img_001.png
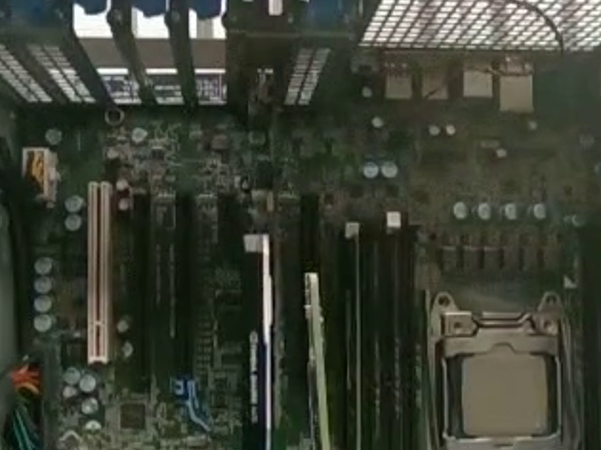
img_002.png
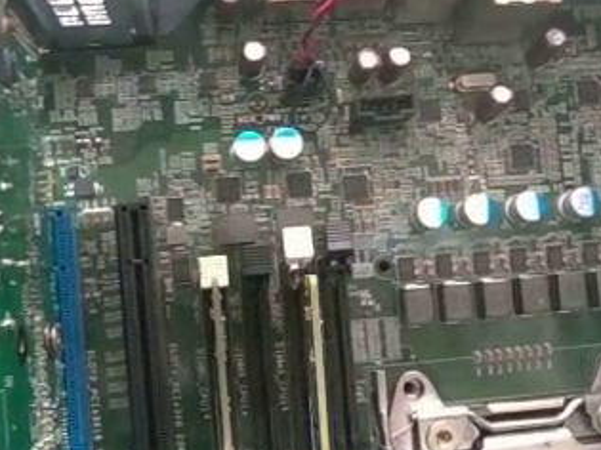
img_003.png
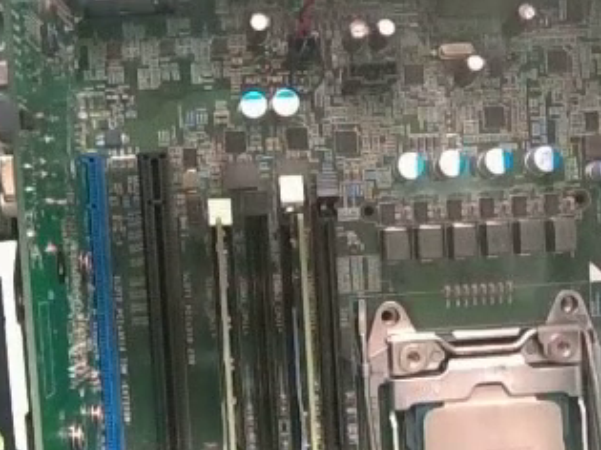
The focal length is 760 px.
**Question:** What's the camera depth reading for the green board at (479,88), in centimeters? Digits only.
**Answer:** 23.6

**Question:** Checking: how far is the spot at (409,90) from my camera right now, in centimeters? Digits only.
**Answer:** 23.4

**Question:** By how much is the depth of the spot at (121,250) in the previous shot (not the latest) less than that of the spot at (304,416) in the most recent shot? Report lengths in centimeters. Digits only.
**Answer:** 4.1

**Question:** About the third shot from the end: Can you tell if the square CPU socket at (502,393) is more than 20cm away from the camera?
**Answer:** yes

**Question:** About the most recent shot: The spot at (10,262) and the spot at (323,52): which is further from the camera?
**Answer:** spot at (323,52)

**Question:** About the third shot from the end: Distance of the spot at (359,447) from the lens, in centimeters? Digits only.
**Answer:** 36.8

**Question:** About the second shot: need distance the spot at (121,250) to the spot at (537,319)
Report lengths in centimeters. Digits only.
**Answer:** 11.0

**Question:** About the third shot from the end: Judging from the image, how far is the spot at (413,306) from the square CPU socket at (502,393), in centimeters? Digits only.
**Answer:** 6.2

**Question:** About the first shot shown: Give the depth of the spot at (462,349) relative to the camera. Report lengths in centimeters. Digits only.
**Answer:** 37.4

